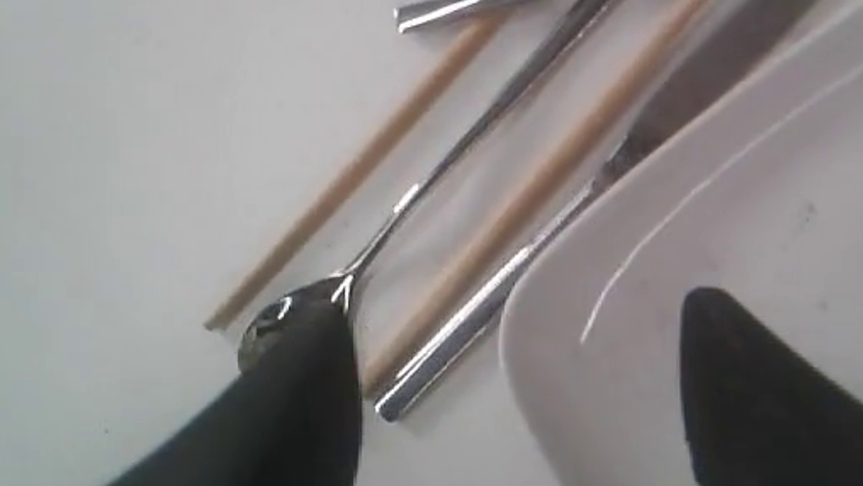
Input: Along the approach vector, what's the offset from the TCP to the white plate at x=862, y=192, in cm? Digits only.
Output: 15.2
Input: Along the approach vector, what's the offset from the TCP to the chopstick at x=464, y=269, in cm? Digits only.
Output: 16.3
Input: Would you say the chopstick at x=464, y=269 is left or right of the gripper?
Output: left
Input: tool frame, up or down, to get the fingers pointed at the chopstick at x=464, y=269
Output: down
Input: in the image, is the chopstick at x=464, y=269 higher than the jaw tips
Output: yes
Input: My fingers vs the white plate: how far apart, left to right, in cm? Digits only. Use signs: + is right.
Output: +11.7
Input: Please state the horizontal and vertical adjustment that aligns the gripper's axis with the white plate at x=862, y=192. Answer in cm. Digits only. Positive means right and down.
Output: +11.7, +2.4
